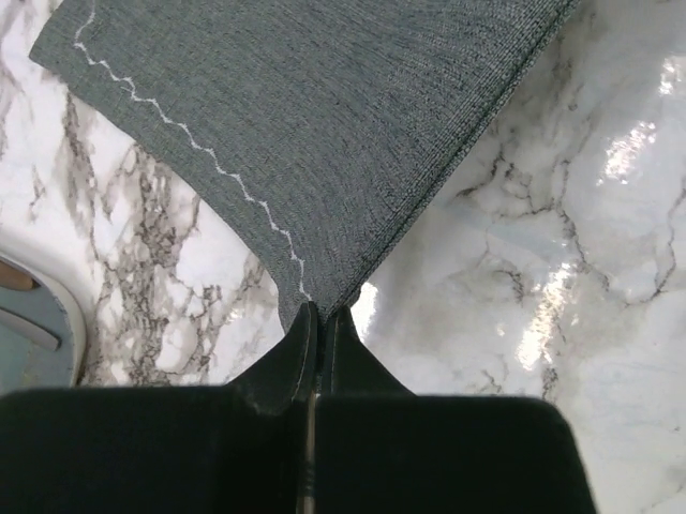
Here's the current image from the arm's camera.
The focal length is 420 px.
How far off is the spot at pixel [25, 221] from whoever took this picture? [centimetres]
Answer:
26.3 centimetres
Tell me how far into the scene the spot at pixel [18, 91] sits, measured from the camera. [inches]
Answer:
9.8 inches
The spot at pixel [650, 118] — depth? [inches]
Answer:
6.9 inches
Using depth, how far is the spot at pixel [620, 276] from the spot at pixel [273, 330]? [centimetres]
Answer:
17.4 centimetres
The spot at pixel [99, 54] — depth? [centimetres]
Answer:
22.3 centimetres
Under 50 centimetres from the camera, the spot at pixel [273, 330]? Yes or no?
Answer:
yes
